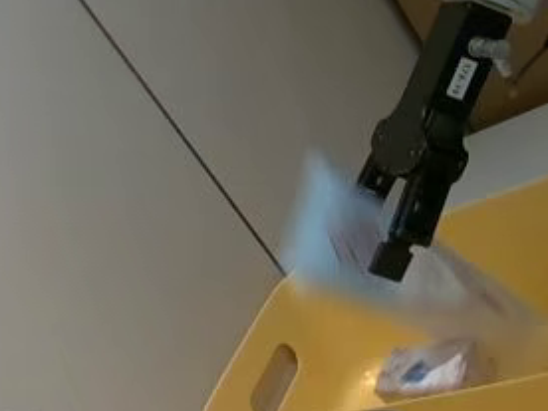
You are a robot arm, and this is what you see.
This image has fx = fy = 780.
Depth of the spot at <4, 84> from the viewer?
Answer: 0.519m.
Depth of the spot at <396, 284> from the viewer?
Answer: 0.450m.
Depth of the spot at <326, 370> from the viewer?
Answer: 0.676m.
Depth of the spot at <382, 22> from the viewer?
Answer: 0.967m.
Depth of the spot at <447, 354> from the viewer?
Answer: 0.477m.
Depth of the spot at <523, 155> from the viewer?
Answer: 0.899m.
